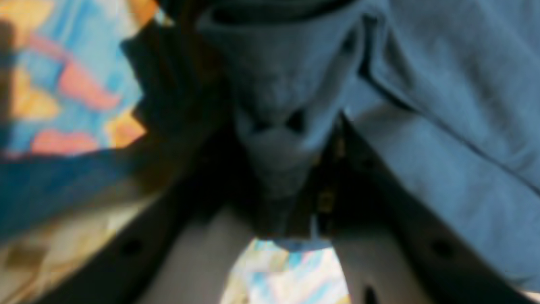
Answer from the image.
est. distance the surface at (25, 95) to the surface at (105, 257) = 46 mm.
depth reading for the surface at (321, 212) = 99 mm.
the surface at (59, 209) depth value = 95 mm.
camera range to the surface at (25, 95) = 85 mm.
